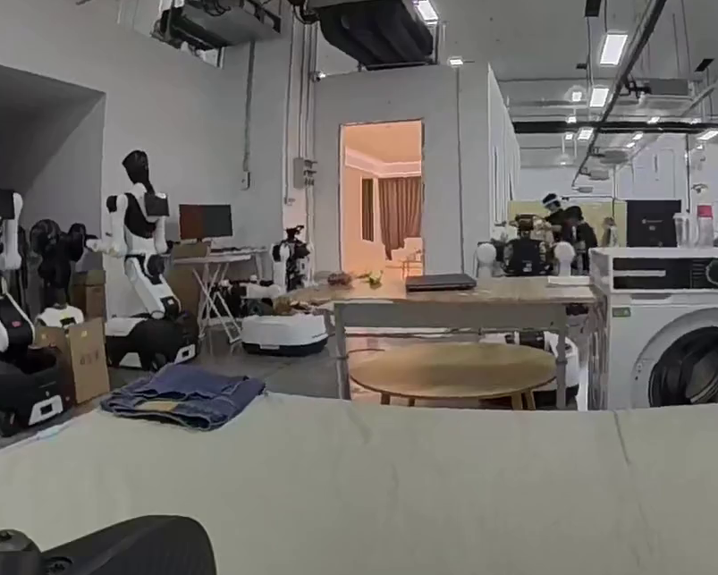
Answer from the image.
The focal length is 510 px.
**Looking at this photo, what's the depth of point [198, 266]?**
472.0 centimetres.

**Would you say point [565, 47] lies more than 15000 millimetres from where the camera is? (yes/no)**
No.

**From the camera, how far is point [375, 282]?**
180.9 centimetres.

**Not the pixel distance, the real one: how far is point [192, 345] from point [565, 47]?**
783.3 centimetres.

